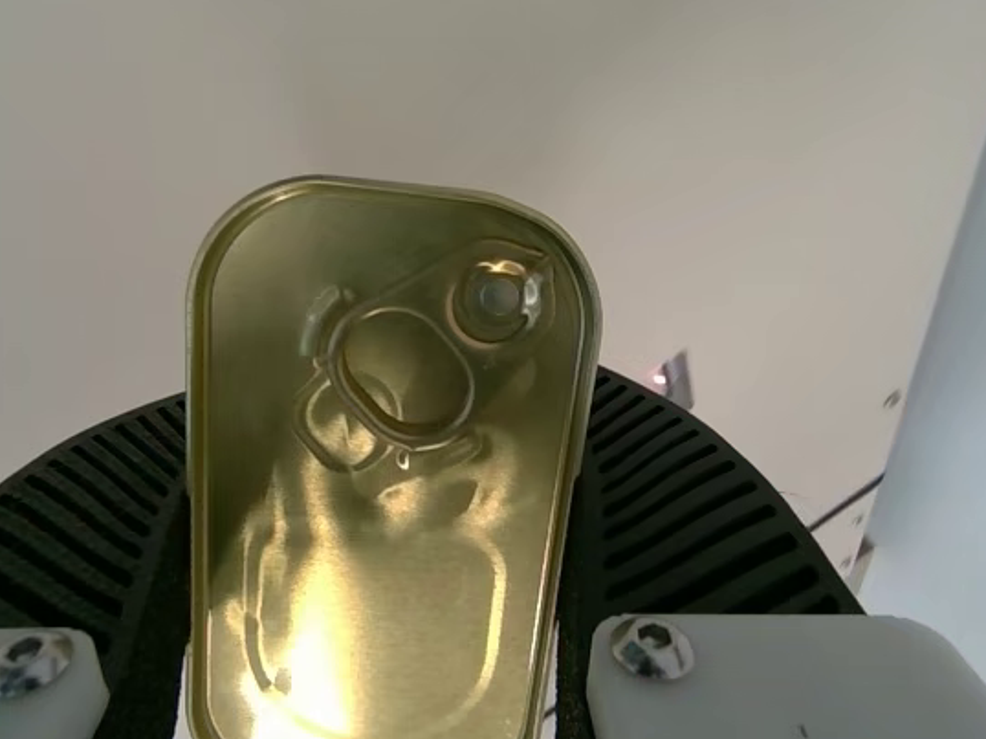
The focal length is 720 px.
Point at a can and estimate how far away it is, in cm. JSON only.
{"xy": [394, 338], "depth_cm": 9.7}
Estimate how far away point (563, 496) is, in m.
0.10
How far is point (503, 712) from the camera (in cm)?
10.6
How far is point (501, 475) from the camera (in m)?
0.10
